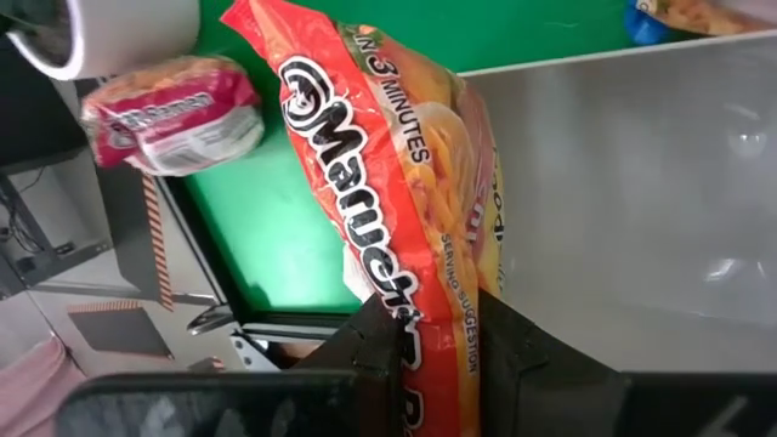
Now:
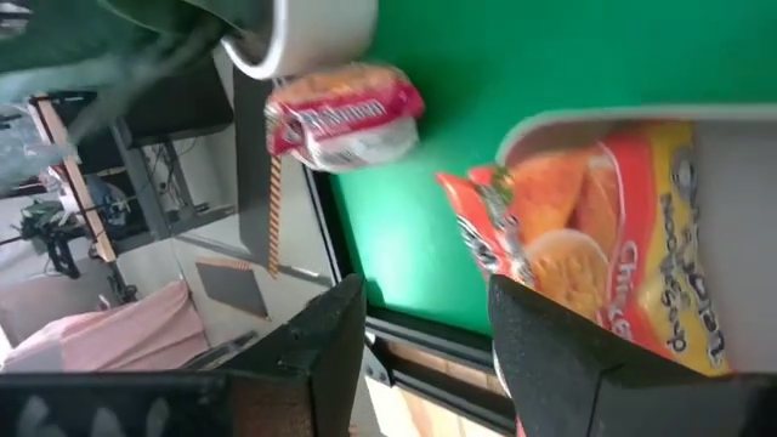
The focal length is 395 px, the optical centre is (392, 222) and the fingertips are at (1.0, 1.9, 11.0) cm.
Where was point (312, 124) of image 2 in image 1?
[138, 125]
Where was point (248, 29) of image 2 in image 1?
[40, 24]
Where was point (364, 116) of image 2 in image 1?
[194, 109]
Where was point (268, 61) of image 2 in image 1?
[74, 59]
